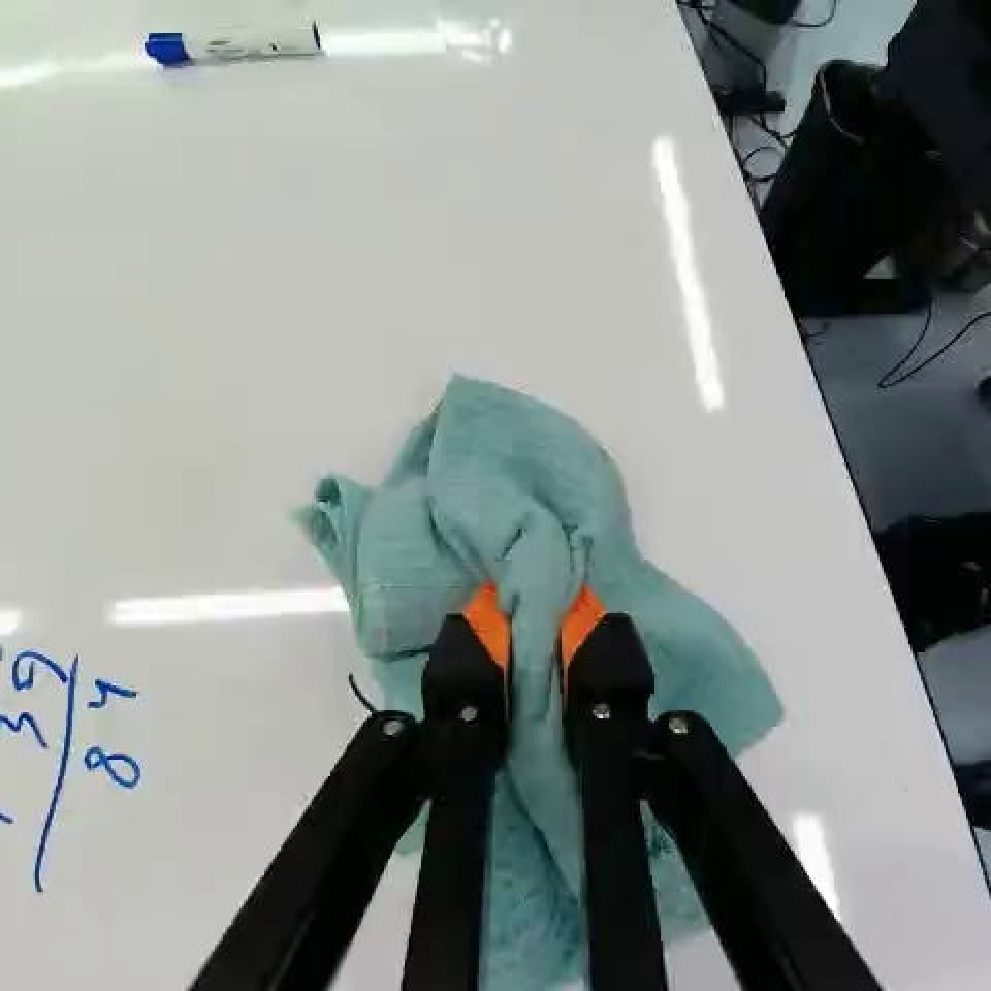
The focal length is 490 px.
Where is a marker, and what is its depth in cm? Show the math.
Pixel: (294, 40)
Edge pixels: (145, 50), (318, 37)
Size in the image = √((318 − 145)² + (50 − 37)²) = 173 px
Real size ≈ 12.0 cm
Depth = focal length × real size / size in the image = 490 × 12.0 / 173 = 34.0 cm
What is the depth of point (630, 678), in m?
0.122
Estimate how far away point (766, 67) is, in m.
1.474
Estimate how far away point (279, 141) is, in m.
0.317
